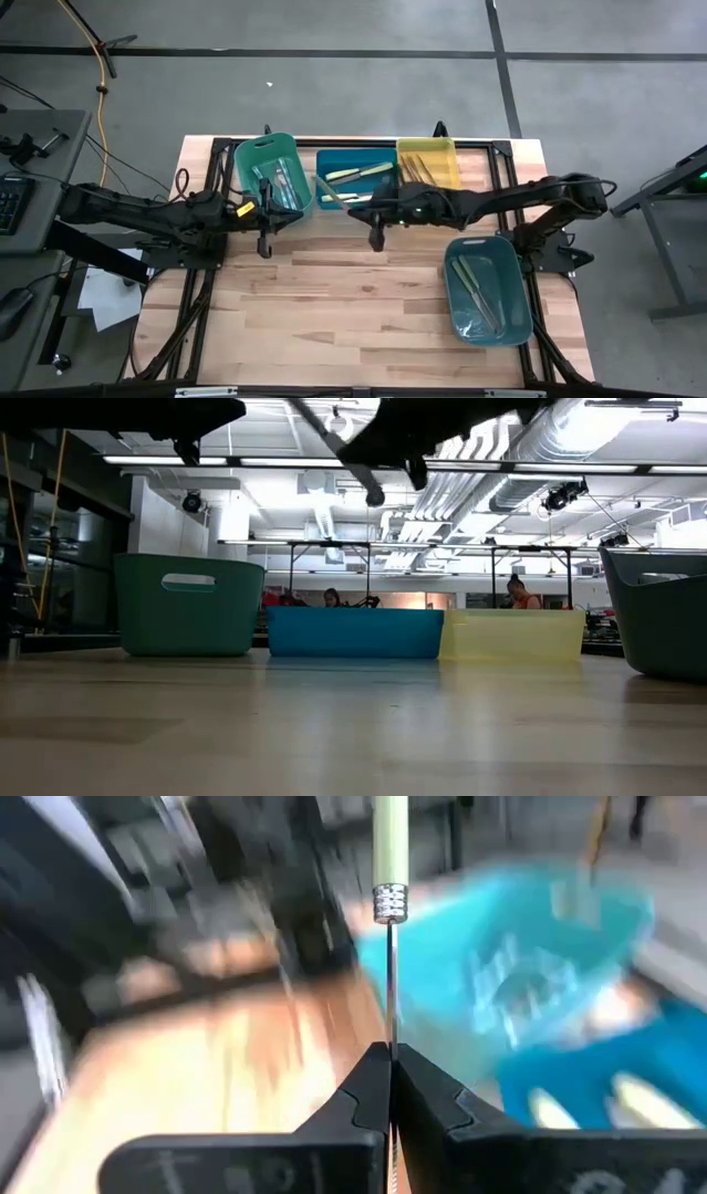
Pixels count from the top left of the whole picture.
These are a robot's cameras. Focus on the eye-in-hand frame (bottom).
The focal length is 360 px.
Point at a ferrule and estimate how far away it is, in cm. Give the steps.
Location: (389, 904)
Edge pixels: (390, 883), (390, 923)
Apparent size = 923 - 883 = 40 px
Physical size ~ 1.0 cm
Depth = focal length * physical size / apparent size = 360 * 1.0 / 40 = 9.0 cm
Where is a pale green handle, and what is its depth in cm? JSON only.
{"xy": [389, 840], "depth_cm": 9.5}
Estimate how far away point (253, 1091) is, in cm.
41.0
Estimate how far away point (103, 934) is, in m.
0.45
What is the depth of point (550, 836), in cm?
306.6
